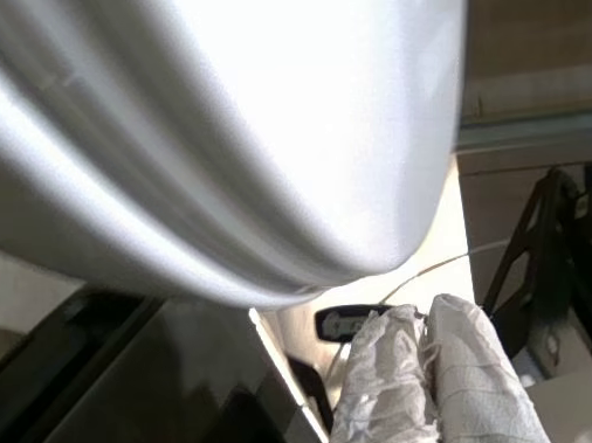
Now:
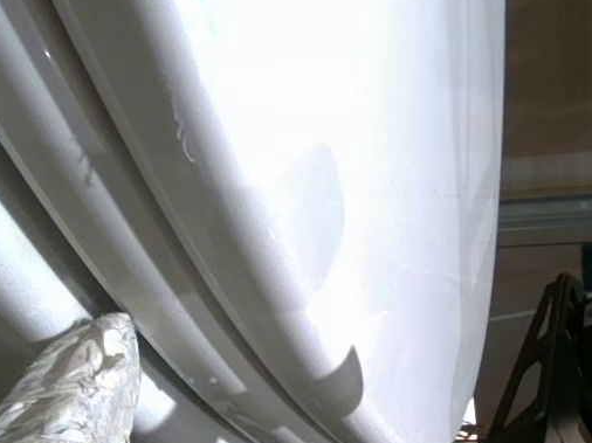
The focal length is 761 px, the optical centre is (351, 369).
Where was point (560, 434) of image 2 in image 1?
[550, 322]
